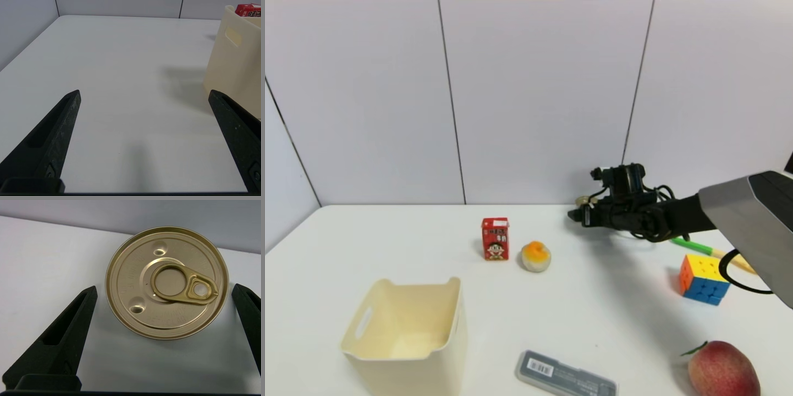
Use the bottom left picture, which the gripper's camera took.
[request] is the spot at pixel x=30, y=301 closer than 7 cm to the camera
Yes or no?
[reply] no
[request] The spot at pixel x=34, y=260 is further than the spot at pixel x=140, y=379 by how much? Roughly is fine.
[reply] 5 cm
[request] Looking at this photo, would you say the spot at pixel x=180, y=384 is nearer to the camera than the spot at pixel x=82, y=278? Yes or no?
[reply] yes
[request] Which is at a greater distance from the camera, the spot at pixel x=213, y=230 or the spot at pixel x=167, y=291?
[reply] the spot at pixel x=213, y=230
